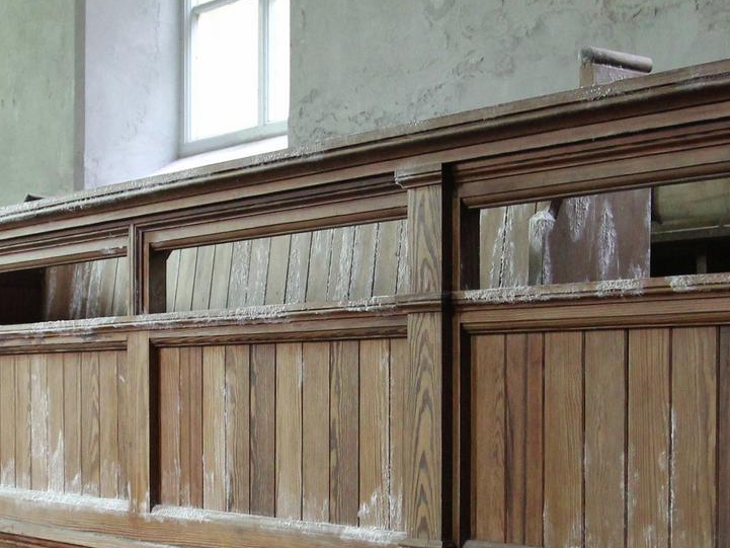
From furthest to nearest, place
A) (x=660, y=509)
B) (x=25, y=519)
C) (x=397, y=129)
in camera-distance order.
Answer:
(x=25, y=519) > (x=397, y=129) > (x=660, y=509)

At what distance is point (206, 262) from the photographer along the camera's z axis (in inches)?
233

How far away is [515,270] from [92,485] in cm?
147

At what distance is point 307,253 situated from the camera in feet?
17.8

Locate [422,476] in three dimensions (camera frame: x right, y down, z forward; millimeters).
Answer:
(131, 461, 3510)

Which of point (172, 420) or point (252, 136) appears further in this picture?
point (252, 136)

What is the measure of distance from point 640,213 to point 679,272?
22 cm

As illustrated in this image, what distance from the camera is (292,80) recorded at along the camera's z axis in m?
6.85

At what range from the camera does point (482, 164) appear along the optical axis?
3.44 m

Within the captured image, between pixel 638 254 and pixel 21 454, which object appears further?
pixel 21 454

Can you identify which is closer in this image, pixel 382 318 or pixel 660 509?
pixel 660 509

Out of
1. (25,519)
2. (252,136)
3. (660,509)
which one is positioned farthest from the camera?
(252,136)

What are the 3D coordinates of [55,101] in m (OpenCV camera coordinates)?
(-1.77, -0.98, 8.82)

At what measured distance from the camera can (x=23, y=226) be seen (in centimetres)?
507

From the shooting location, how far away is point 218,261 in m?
5.88

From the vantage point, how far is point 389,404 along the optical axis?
3.66m

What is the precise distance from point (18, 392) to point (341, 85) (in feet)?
7.08

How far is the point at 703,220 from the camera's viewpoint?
4.26 m

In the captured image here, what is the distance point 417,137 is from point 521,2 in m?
2.40

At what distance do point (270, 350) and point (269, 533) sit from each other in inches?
18.9

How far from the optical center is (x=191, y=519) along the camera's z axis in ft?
14.1

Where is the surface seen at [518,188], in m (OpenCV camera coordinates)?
(0.33, -0.18, 3.39)

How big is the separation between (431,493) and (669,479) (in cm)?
63
